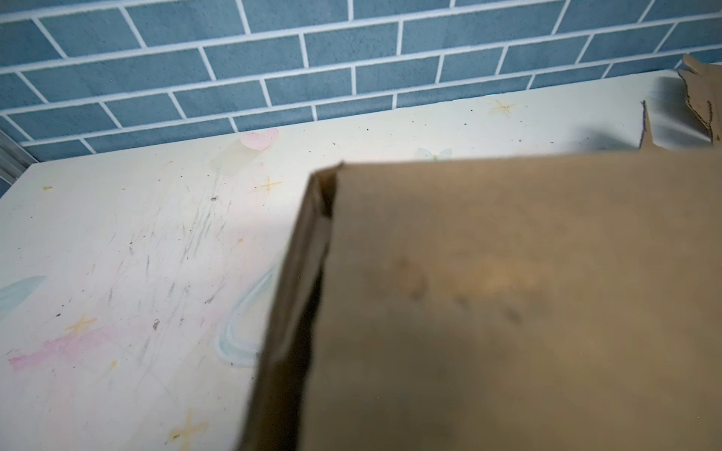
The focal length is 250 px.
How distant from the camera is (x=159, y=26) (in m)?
0.294

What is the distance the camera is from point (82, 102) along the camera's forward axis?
0.339 m

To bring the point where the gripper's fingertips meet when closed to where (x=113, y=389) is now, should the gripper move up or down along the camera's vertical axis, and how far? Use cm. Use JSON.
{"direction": "down", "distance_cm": 4.5}

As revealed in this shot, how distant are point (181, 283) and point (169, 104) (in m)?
0.274

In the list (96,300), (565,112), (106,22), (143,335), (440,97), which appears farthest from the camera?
(440,97)

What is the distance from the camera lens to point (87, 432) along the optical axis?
6.58 inches

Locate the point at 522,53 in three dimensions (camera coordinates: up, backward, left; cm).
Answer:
(26.1, -36.6, -24.7)

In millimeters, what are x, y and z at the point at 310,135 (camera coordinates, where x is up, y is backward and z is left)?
(139, -342, 55)

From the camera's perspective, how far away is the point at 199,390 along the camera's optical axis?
176 millimetres

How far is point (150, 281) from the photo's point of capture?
0.757 ft

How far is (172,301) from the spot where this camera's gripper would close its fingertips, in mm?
196

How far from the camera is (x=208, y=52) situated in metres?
0.318

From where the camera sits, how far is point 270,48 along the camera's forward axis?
1.061 ft

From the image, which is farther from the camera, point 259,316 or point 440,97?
point 440,97

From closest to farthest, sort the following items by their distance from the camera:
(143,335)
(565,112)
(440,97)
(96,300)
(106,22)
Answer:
(143,335) → (96,300) → (106,22) → (565,112) → (440,97)

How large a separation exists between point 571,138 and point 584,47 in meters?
0.184

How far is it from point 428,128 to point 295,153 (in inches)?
6.96

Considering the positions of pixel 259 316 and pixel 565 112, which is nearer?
pixel 259 316

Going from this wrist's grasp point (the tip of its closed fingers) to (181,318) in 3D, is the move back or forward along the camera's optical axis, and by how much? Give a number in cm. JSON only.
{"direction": "forward", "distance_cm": 11.4}

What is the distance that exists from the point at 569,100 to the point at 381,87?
259 millimetres

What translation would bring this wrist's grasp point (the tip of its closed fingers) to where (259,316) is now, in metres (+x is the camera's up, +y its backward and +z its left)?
(-0.002, -0.110, 0.073)

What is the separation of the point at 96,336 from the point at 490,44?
54.0cm

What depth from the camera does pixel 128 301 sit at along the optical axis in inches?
8.67

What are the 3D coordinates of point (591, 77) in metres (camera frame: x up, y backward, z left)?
(0.253, -0.408, -0.386)

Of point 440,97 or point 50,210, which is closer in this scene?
point 50,210

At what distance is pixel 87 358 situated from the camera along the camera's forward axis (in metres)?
0.195

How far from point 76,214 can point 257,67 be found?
27.0 cm
